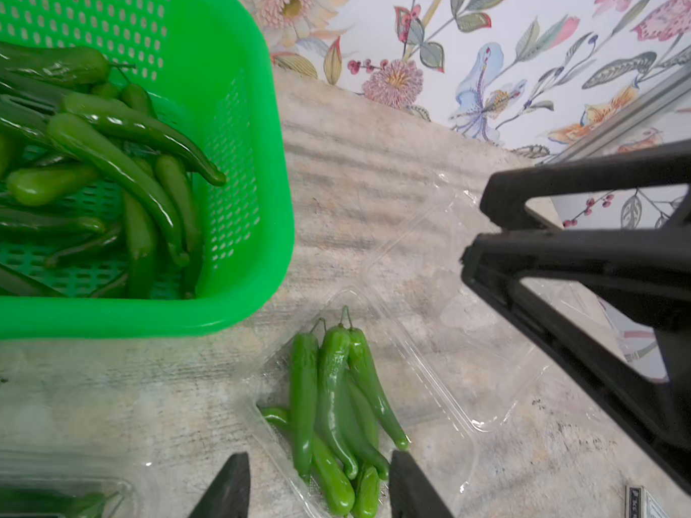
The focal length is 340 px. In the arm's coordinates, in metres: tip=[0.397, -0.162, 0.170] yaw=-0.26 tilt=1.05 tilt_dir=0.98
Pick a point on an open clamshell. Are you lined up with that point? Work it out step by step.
Open clamshell: at (434, 373)
Going straight down, the gripper lands at: (203, 475)
Gap right in the image ≈ 0.217 m
Gap up in the image ≈ 0.086 m
Image right, in the arm's axes = (cos(yaw), sin(yaw)) = (cos(-0.26), sin(-0.26)) = (0.966, -0.257)
Image up, in the arm's axes = (-sin(yaw), cos(yaw)) = (0.257, 0.966)
Move = gap right × image right + gap up × image up = 0.217 × (0.966, -0.257) + 0.086 × (0.257, 0.966) = (0.232, 0.027) m
Goal = tip + move = (0.397, -0.162) + (0.232, 0.027) = (0.629, -0.135) m
Length of the move = √(0.232² + 0.027²) = 0.234 m
Lined up (within 0.02 m)? 0.234 ≥ 0.02, so no
